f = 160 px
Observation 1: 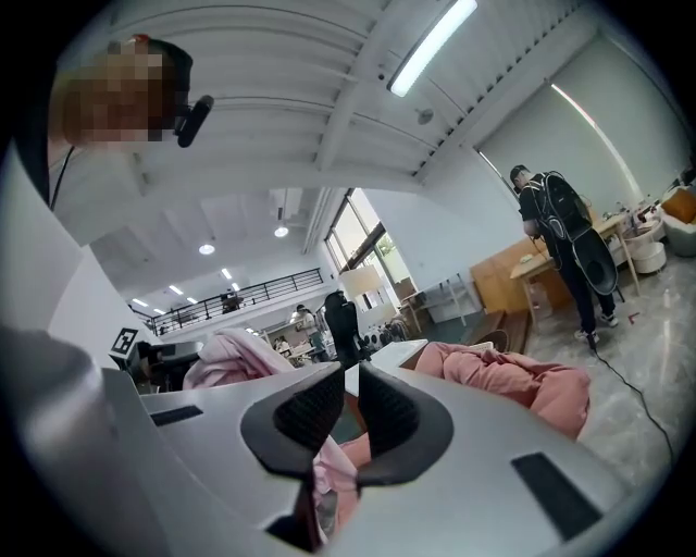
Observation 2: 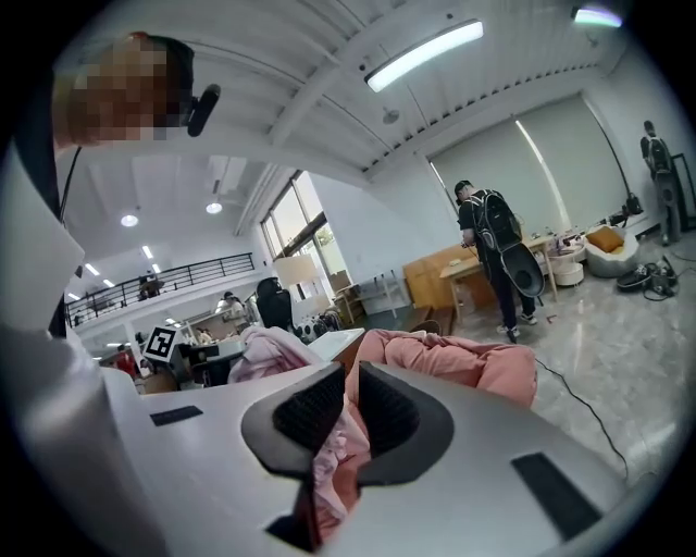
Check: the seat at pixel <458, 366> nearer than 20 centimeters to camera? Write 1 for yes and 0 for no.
0
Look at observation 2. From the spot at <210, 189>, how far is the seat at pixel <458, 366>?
Somewhere around 670 centimeters.
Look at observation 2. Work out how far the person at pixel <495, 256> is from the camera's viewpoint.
Close to 106 centimeters.
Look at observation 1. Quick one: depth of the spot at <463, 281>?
Close to 253 centimeters.
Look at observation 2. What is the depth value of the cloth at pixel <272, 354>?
Depth: 27 centimeters.
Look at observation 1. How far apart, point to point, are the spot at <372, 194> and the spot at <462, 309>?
~332 centimeters
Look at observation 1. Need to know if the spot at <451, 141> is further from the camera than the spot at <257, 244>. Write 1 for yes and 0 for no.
0
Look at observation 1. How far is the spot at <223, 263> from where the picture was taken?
I'd estimate 570 centimeters.
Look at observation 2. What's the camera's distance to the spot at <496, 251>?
It's about 103 centimeters away.
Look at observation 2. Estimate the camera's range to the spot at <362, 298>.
The depth is 340 centimeters.
